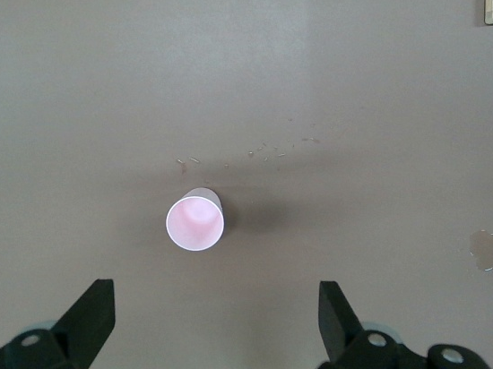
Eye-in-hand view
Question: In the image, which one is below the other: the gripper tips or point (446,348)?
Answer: point (446,348)

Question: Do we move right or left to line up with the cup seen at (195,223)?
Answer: left

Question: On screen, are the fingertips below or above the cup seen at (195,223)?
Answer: below

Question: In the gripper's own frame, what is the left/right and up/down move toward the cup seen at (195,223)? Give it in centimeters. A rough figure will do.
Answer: left by 6 cm / down by 7 cm

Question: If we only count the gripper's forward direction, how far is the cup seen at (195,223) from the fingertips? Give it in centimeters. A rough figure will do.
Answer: approx. 36 cm

